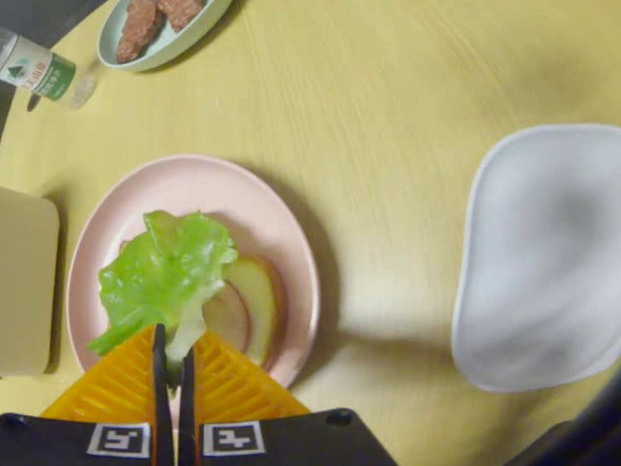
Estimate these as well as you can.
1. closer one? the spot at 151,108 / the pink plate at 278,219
The pink plate at 278,219.
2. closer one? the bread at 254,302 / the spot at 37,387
The bread at 254,302.
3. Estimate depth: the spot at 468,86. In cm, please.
19 centimetres.
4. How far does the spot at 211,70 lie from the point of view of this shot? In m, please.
0.28 metres.
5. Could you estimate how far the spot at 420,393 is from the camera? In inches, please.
7 inches.
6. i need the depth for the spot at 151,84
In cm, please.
31 centimetres.
